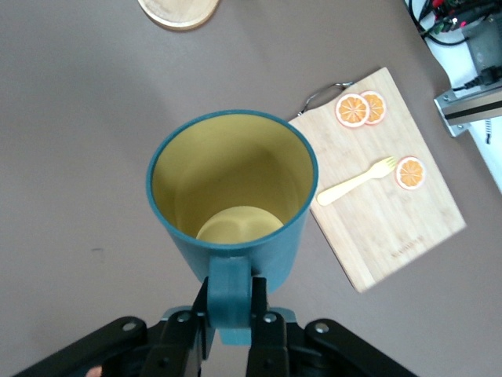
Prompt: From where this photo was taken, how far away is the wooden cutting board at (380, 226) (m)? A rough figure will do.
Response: About 0.55 meters.

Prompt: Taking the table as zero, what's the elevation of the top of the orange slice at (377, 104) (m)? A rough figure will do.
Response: About 0.02 meters.

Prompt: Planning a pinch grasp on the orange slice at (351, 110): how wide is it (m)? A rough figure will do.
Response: About 0.06 meters.

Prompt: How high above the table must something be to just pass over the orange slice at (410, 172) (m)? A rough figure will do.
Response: About 0.02 meters.

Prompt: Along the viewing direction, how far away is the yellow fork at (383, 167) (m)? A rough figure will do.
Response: About 0.53 meters.

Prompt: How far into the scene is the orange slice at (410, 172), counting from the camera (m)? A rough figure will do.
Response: About 0.54 meters.

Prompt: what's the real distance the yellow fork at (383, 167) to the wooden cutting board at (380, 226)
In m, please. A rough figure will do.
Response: About 0.11 meters.

